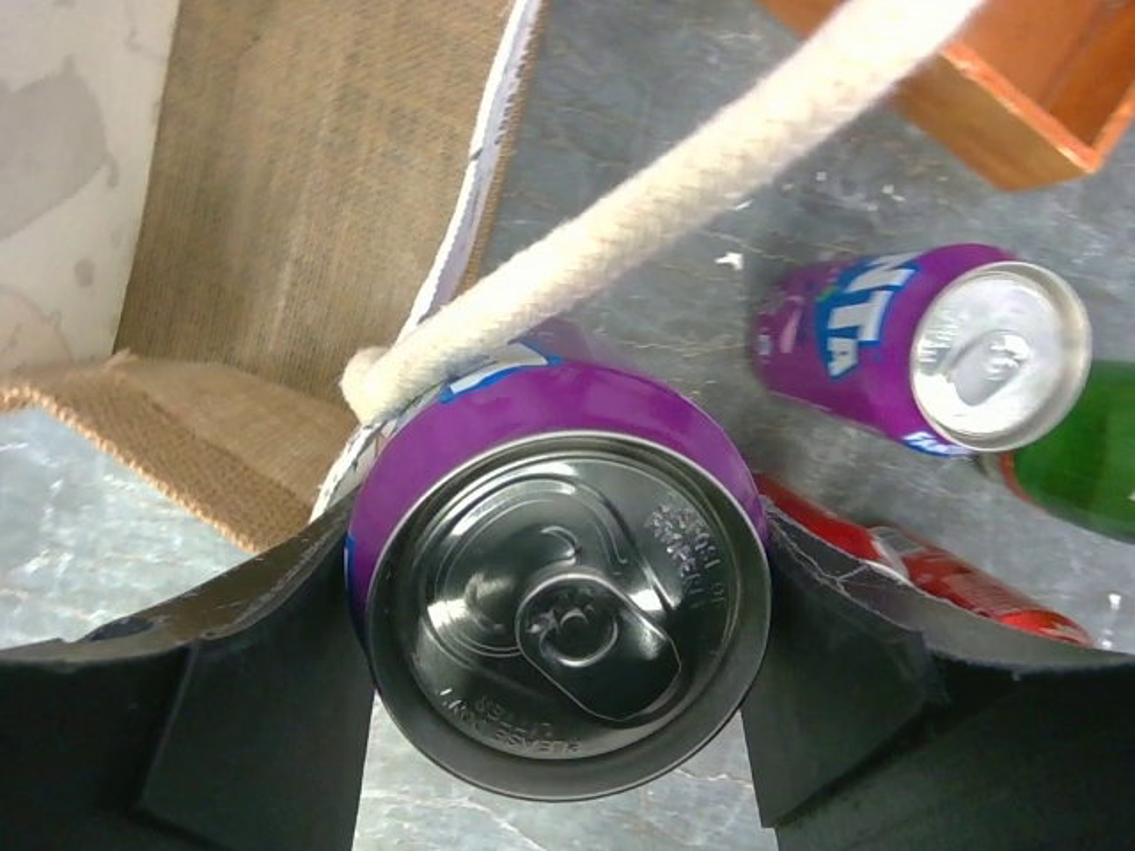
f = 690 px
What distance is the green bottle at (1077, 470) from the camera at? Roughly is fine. 25 cm.
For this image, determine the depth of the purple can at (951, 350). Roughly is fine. 19 cm.
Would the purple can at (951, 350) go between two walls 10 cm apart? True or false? True.
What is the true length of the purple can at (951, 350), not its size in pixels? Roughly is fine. 11 cm.
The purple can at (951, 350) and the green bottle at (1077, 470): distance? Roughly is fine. 11 cm.
